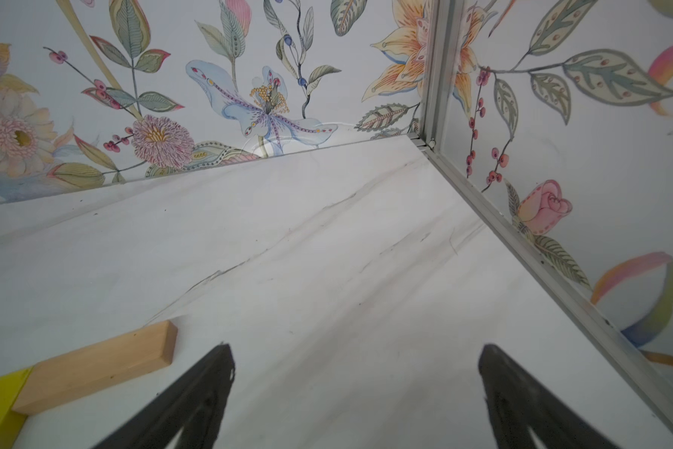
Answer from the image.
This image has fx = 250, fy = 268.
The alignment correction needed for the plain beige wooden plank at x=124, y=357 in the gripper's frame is 16.7 cm to the left and 7.8 cm down.
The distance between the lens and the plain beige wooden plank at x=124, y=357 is 18.2 cm.
